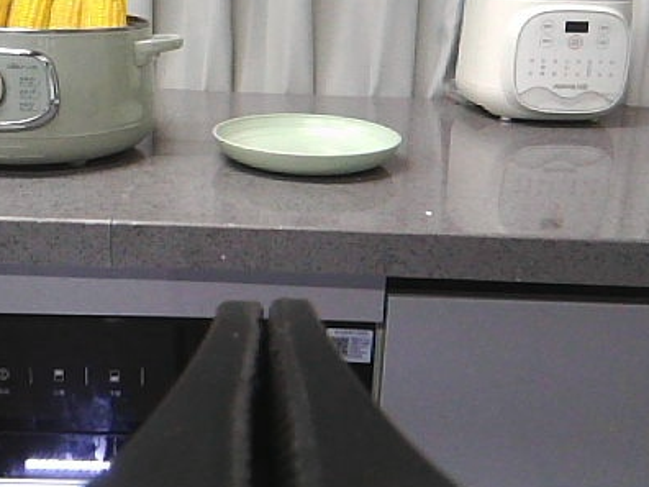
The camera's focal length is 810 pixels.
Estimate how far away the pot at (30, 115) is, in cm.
74.3
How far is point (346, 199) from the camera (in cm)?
72.4
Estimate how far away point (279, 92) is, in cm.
126.4
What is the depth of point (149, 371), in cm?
69.2
